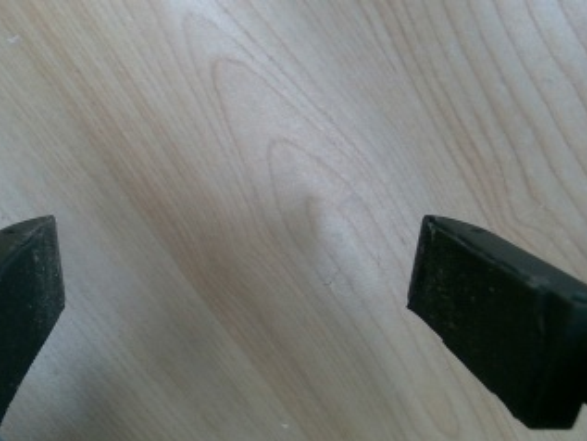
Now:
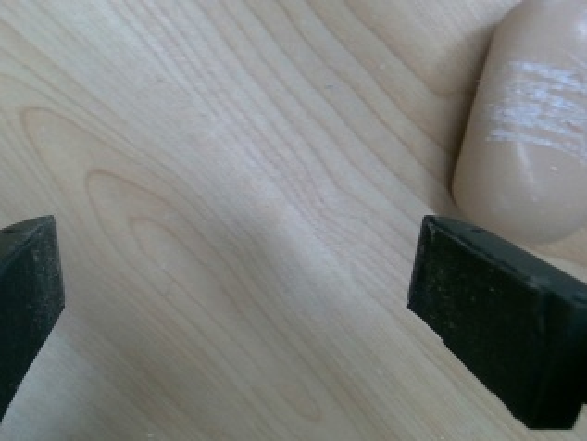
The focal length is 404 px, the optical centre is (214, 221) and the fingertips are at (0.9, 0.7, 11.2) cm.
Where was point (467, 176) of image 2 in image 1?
out of view
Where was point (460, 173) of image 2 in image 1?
out of view
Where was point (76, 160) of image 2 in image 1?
[261, 122]
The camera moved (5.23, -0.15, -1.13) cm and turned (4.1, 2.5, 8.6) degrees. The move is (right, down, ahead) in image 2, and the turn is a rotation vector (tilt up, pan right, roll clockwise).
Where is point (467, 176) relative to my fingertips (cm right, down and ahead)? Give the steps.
Same point in image 1: out of view, so can't triangulate
Estimated depth ≈ 14.2 cm
Right of the camera = (x - centre x) * depth / focal length = (467 - 214) * 14.2 / 404 = 8.9 cm
Down from the camera = (y - centre y) * depth / focal length = (176 - 221) * 14.2 / 404 = -1.6 cm
From the fingertips = (right, down, depth) - fingertips = (8.9, -1.6, 14.2) - (0.9, 0.7, 11.2) = (8.0, -2.3, 3.0) cm
Between the fingers? no
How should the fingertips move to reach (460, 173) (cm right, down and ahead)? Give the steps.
Same point in image 1: out of view, so can't triangulate
Estimated depth ≈ 14.5 cm
Right of the camera = (x - centre x) * depth / focal length = (460 - 214) * 14.5 / 404 = 8.8 cm
Down from the camera = (y - centre y) * depth / focal length = (173 - 221) * 14.5 / 404 = -1.7 cm
From the fingertips = (right, down, depth) - fingertips = (8.8, -1.7, 14.5) - (0.9, 0.7, 11.2) = (7.9, -2.4, 3.3) cm
Between the fingers? no
